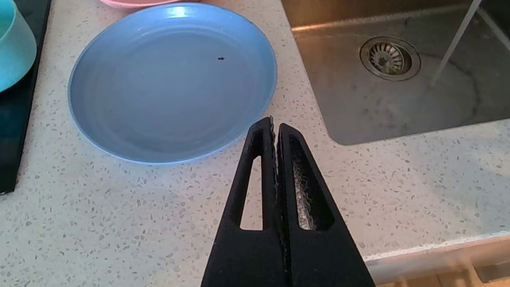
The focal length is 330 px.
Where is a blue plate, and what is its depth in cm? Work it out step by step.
Pixel: (172, 80)
Edges: (68, 97), (276, 70)
Span in the image = sqrt((276 - 68)^2 + (97 - 70)^2) = 210 px
Real span ≈ 20.0 cm
Distance = focal length * real span / span in the image = 330 * 20.0 / 210 = 31.4 cm
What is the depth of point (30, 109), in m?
0.338
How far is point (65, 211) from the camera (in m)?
0.284
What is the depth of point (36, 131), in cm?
32.5
